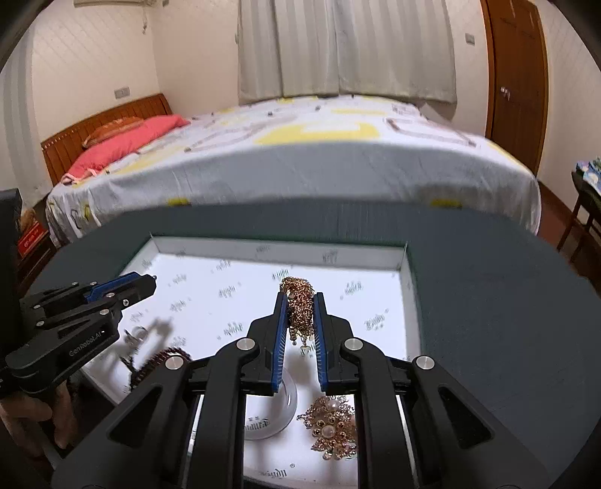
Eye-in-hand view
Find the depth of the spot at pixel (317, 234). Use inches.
12.6
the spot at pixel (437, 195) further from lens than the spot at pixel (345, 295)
Yes.
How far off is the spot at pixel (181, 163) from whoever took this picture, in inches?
18.4
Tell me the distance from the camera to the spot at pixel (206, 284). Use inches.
9.6
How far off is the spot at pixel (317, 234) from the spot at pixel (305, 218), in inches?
1.9
